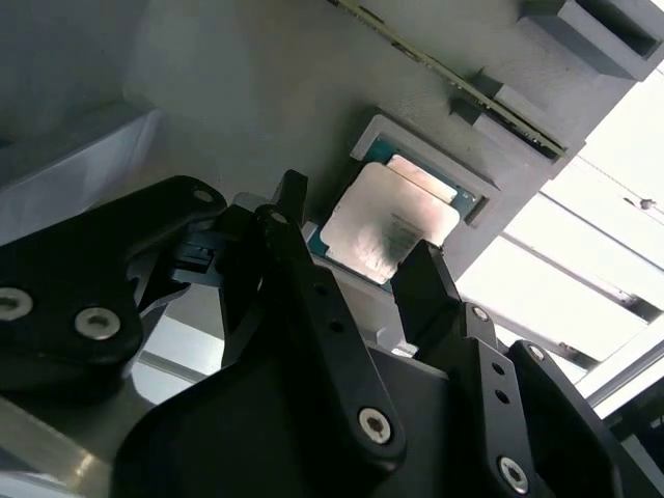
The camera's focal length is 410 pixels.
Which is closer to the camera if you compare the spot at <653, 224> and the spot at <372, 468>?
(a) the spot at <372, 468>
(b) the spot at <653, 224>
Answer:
(a)
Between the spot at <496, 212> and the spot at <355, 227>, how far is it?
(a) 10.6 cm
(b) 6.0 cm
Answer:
(b)
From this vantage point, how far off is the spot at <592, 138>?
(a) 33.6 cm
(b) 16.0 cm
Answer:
(b)
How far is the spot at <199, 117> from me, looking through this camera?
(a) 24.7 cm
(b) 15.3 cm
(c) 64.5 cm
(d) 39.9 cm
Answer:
(b)
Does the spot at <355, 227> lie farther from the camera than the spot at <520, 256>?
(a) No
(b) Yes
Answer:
(a)
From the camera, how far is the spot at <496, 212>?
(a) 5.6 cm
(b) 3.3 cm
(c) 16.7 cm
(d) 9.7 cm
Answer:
(c)
